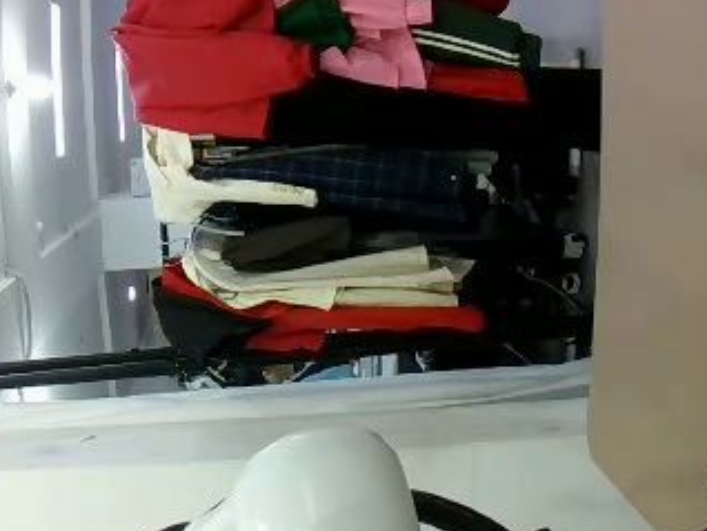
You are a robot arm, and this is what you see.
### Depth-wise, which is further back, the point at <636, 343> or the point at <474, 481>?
point at <474, 481>

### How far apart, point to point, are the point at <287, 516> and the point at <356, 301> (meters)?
1.65

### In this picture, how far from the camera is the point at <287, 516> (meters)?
0.37

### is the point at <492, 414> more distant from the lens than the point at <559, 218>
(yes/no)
no

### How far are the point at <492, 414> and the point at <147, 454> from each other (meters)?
0.89

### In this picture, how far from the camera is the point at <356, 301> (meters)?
2.03

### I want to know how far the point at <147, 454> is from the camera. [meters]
1.84

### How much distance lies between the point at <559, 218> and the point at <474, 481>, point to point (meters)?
1.61

